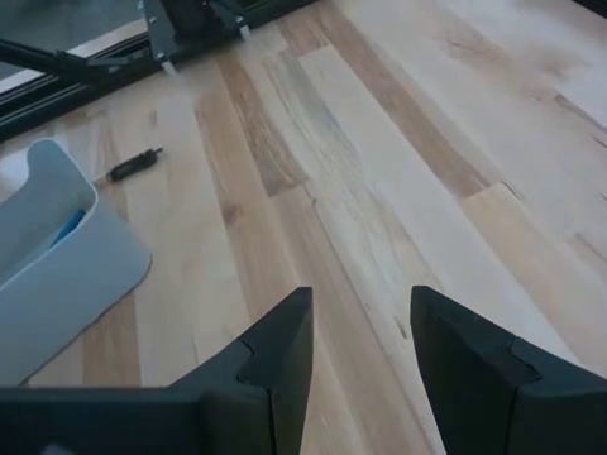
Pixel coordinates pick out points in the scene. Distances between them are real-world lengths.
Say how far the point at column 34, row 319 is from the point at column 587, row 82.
47.2 cm
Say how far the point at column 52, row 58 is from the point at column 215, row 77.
19.3 cm
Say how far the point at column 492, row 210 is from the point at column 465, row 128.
8.9 cm
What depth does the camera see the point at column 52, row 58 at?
49.6 cm
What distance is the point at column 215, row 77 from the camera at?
49.5 cm
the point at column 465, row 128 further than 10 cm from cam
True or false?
true
